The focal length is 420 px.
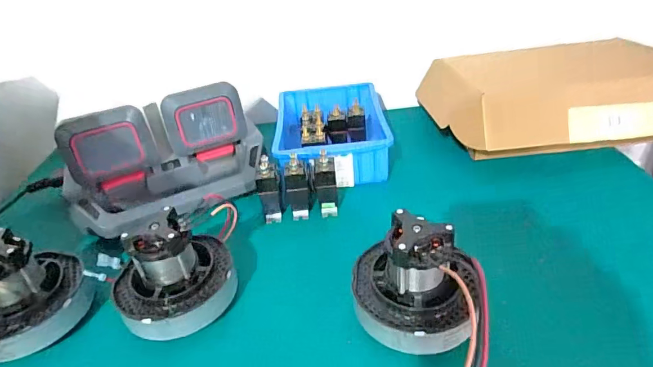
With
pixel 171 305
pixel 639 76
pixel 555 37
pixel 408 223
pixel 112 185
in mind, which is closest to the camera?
pixel 408 223

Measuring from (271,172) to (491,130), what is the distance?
32.0 centimetres

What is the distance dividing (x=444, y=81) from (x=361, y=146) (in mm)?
222

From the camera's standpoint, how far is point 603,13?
895 mm

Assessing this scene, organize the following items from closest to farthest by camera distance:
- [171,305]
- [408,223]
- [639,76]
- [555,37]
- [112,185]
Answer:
[408,223]
[171,305]
[112,185]
[639,76]
[555,37]

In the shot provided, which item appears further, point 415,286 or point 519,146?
point 519,146

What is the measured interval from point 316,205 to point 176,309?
9.34 inches

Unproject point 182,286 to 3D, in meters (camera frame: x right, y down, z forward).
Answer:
(-0.152, 0.108, 0.445)

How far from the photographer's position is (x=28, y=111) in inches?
32.29

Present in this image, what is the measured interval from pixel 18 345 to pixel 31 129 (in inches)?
22.04

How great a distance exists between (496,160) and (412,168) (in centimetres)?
12.9

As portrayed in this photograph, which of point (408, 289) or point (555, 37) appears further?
point (555, 37)

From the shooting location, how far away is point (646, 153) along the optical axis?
1010 millimetres

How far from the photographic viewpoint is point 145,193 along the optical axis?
0.599m

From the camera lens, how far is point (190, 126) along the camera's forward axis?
59.4 cm

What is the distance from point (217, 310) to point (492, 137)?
44.0 centimetres

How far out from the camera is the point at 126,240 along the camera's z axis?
0.420 metres

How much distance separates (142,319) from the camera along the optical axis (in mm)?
420

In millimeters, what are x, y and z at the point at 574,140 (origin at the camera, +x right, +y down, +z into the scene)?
(363, -63, 616)

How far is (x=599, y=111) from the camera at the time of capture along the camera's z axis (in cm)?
61.1

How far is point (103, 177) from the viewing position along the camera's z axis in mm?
565

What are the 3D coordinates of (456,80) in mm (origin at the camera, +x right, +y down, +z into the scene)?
(215, -171, 695)

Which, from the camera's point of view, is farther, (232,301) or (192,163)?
(192,163)
